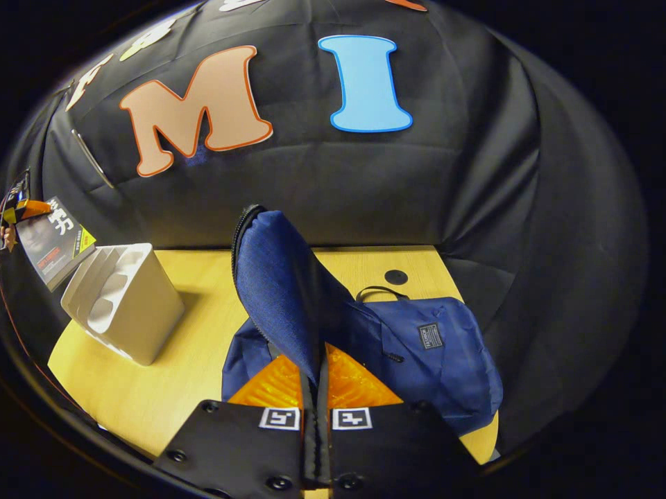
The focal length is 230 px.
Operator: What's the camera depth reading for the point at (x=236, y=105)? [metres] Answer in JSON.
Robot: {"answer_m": 0.333}
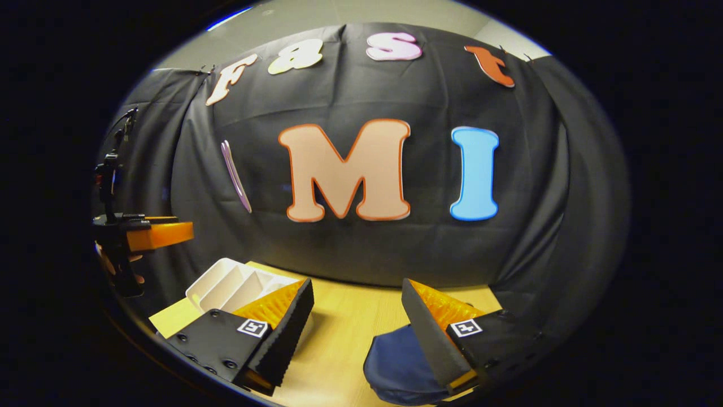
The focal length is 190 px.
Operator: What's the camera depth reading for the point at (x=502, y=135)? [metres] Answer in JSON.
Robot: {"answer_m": 0.399}
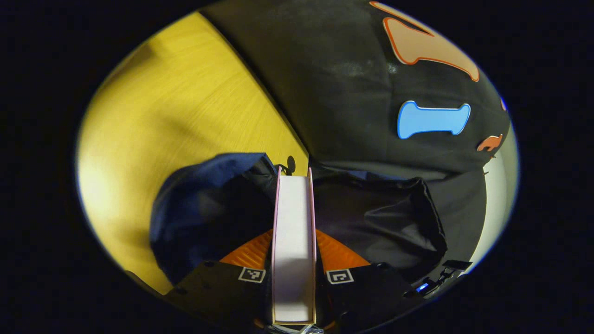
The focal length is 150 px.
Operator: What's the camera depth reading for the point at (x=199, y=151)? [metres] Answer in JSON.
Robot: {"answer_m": 0.183}
